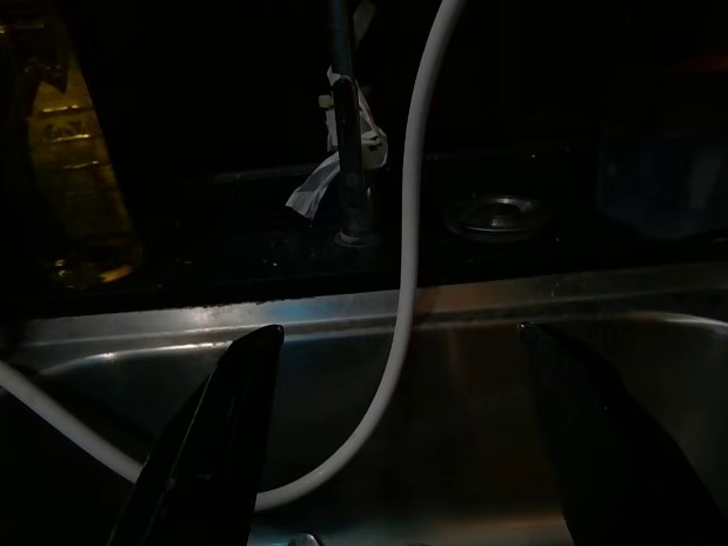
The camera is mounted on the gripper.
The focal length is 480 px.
Q1. The spot at (60, 59) is how far from the camera?
A1. The spot at (60, 59) sits about 11.6 in away.

Q2. The spot at (700, 363) is how far from the camera?
A2. The spot at (700, 363) sits about 11.6 in away.

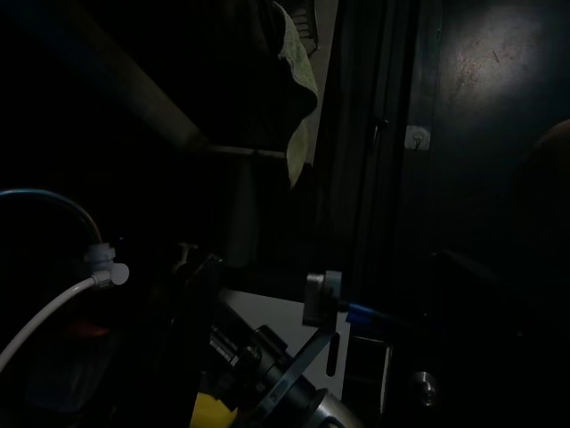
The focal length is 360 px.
Q3. The spot at (118, 93) is how far from the camera?
A3. The spot at (118, 93) sits about 22.9 in away.

Q4. The spot at (453, 203) is how far from the camera?
A4. The spot at (453, 203) sits about 30.9 in away.

